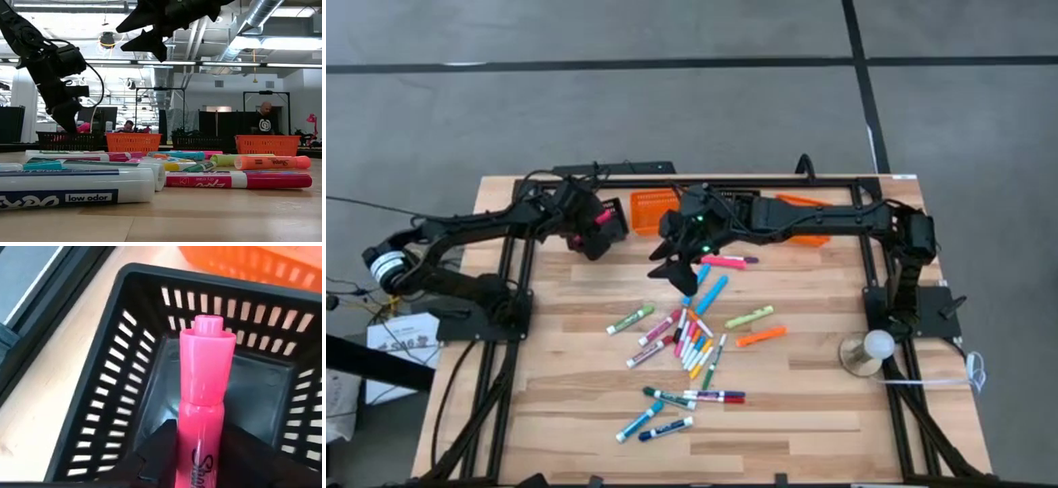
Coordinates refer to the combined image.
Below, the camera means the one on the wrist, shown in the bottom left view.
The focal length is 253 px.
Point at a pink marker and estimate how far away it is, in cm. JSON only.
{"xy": [201, 394], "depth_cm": 8.3}
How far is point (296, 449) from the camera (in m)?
0.122
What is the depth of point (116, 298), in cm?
12.1
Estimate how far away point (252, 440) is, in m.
0.083
